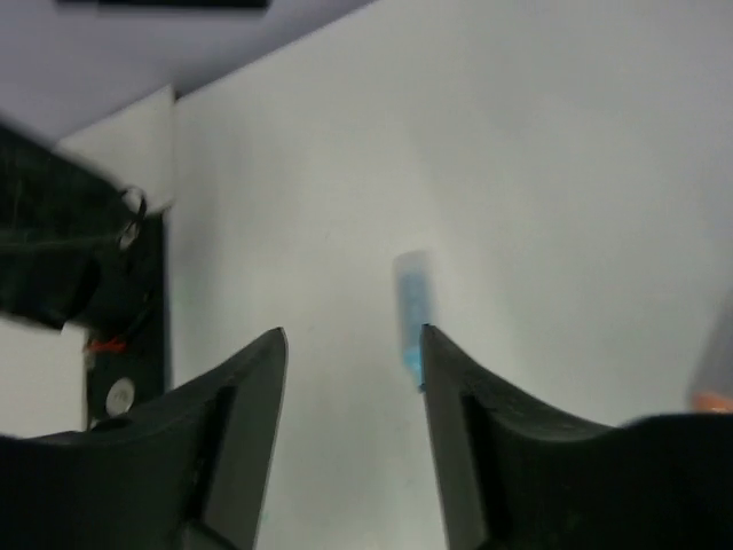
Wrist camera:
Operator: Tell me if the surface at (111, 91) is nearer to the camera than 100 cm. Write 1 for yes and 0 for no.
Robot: 1
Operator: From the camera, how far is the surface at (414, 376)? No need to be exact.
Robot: about 31 cm
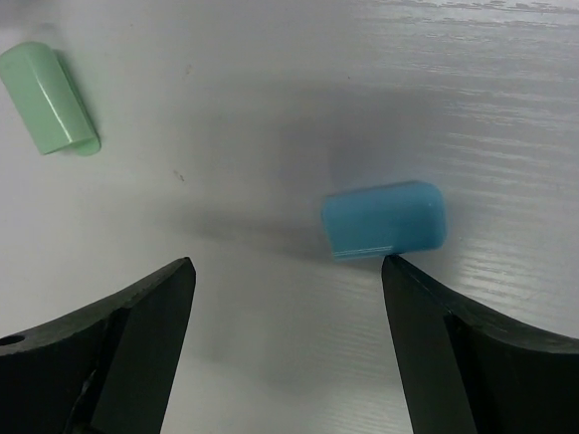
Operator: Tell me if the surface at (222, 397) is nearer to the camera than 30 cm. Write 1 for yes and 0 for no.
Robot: 1
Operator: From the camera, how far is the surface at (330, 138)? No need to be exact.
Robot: about 15 cm
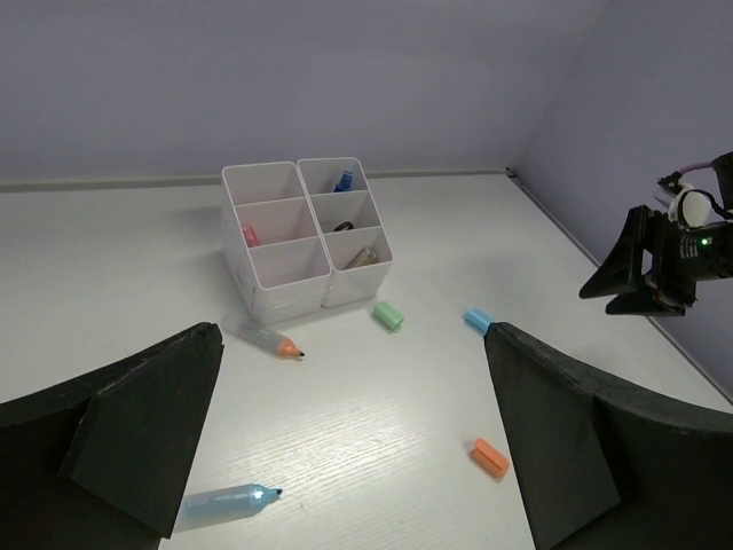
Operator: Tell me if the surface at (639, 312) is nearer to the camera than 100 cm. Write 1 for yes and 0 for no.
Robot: 1
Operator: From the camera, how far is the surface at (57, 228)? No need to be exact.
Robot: about 57 cm
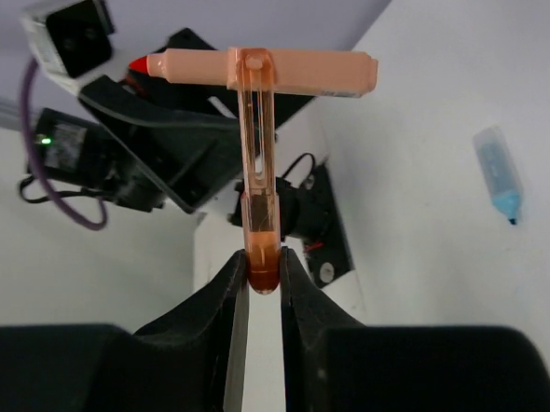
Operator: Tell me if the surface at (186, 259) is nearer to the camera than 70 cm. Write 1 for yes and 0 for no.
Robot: 0
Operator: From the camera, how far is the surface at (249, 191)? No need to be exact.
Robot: about 13 cm
